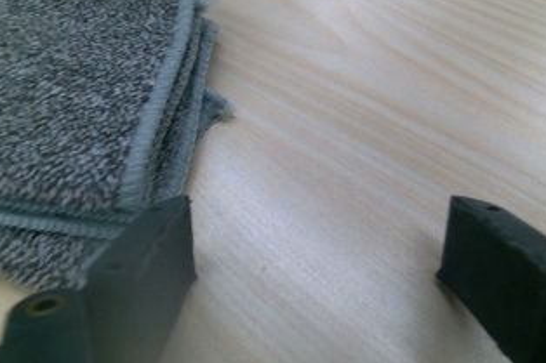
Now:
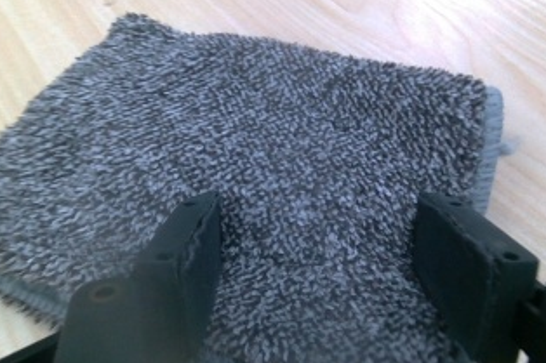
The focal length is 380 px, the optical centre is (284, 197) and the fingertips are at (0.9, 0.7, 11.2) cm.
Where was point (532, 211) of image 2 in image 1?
[260, 68]
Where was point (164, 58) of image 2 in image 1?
out of view
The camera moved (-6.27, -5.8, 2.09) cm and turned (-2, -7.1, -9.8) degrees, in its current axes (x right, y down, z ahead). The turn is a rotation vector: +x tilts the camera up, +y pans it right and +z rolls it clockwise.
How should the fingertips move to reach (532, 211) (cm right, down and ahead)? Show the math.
Same point in image 1: (260, 68)
Lens distortion: small
Without the rotation = (260, 68) rotated by (2, 7.1, 9.8) degrees = (331, 54)
Parallax in x = 331 - 532 = -201 px
Pixels from centre = 331 - 284 = 47 px
Depth = (focal length * move right - pixels from centre * move ahead) / parallax = (380 * (-6.27) - 47 * 2.09) / (-201) = (-2382.6 - 98.23) / (-201) = -2480.83 / (-201) = 12.3 cm
Right of the camera = (x - centre x) * depth / focal length = (532 - 284) * 12.3 / 380 = 8.0 cm
Down from the camera = (y - centre y) * depth / focal length = (211 - 197) * 12.3 / 380 = 0.5 cm
From the fingertips = (right, down, depth) - fingertips = (8.0, 0.5, 12.3) - (0.9, 0.7, 11.2) = (7.1, -0.2, 1.1) cm
Would the fingertips close on that exact spot? no
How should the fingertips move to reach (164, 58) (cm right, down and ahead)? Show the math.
Same point in image 1: out of view, so can't triangulate
Depth ≈ 12.6 cm
Right of the camera = (x - centre x) * depth / focal length = (164 - 284) * 12.6 / 380 = -4.0 cm
Down from the camera = (y - centre y) * depth / focal length = (58 - 197) * 12.6 / 380 = -4.6 cm
From the fingertips = (right, down, depth) - fingertips = (-4.0, -4.6, 12.6) - (0.9, 0.7, 11.2) = (-4.9, -5.3, 1.4) cm
Would the fingertips close on that exact spot? no
